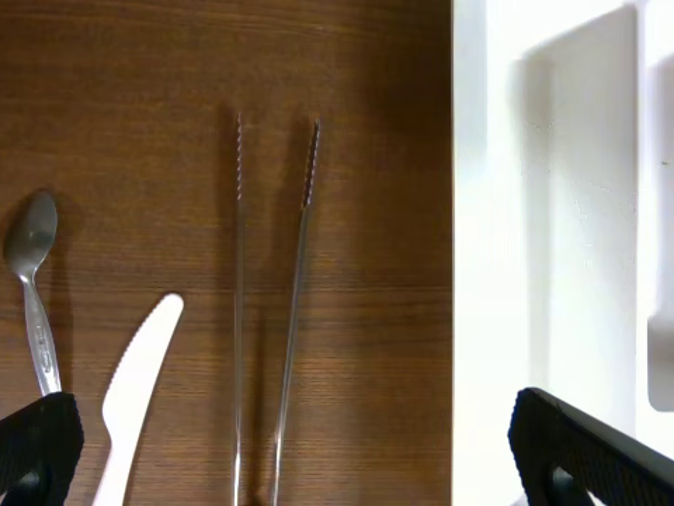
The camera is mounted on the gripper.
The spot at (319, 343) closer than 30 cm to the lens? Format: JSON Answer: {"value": true}
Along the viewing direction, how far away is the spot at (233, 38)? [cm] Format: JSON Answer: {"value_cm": 24.2}
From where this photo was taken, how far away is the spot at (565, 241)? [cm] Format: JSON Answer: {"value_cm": 26.0}
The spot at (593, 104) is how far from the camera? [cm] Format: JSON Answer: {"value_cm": 24.3}
